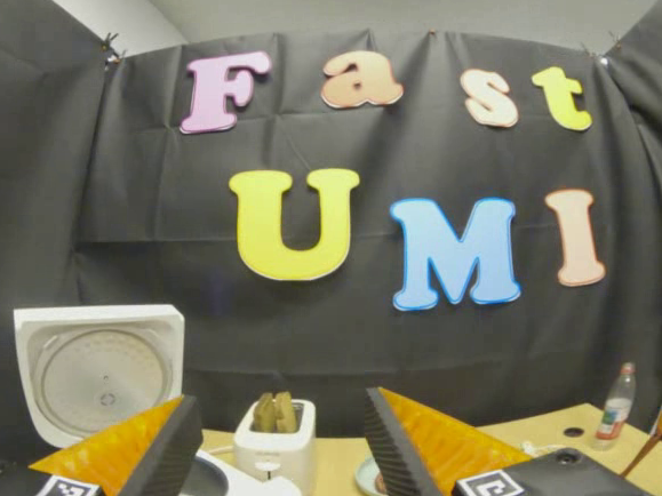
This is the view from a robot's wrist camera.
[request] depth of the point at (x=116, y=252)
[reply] 96.3 cm
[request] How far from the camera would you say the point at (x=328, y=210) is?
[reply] 94.5 cm
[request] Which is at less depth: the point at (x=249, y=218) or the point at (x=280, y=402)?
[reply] the point at (x=280, y=402)
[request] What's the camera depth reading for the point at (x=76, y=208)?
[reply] 97.0 cm
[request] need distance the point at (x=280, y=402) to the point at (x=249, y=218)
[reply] 54.8 cm
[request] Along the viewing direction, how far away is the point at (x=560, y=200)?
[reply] 86.9 cm
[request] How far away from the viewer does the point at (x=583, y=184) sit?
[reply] 86.5 cm
